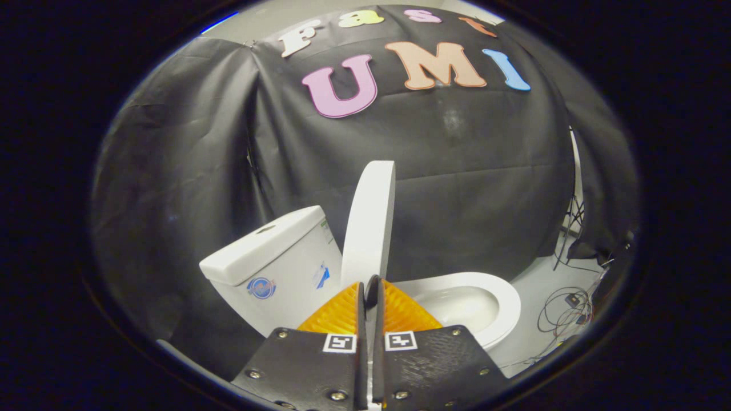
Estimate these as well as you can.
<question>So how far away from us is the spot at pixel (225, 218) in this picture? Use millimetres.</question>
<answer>473 mm</answer>
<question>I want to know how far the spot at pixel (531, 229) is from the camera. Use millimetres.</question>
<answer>631 mm</answer>
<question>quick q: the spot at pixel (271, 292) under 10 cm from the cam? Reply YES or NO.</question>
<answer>NO</answer>
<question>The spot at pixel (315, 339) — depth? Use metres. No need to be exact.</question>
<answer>0.06 m</answer>
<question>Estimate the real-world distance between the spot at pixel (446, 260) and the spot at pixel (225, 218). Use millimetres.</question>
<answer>896 mm</answer>
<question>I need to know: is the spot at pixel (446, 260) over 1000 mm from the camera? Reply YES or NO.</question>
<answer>NO</answer>
